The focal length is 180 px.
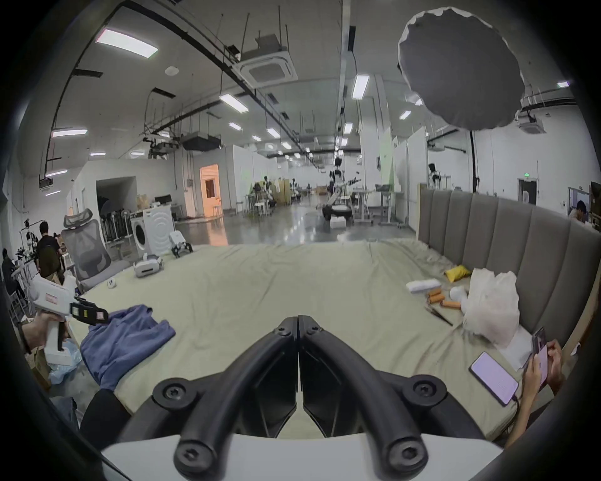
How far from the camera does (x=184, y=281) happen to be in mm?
724

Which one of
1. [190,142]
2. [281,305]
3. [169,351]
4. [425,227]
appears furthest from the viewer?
[190,142]

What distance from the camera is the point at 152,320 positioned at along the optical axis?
16.80 inches

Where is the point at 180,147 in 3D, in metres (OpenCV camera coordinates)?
(-5.230, -4.058, 5.893)

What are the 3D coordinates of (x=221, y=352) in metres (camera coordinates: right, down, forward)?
(-0.197, 0.280, 0.361)

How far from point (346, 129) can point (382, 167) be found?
11.319ft

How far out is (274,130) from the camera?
6.624m

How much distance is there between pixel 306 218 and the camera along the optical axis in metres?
4.805

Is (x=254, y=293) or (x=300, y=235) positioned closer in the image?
(x=254, y=293)

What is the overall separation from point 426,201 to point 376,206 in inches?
169.01

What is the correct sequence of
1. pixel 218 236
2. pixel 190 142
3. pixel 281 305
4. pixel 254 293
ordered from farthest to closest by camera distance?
1. pixel 190 142
2. pixel 218 236
3. pixel 254 293
4. pixel 281 305

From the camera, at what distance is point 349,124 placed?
578.5 cm

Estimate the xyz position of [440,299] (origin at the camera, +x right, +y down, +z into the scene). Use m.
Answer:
(0.467, 0.196, 0.455)

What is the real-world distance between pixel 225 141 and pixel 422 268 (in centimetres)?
840.1

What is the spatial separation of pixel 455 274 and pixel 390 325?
0.415 m

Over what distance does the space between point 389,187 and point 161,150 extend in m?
8.376

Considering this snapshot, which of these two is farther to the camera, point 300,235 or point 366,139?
point 366,139

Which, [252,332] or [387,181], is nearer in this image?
[252,332]

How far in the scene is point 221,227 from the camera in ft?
15.609

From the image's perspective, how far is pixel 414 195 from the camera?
2693mm

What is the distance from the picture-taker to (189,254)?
3.608 feet

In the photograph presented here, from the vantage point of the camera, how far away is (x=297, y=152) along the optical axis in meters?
6.873

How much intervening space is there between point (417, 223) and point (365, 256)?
51.1 centimetres
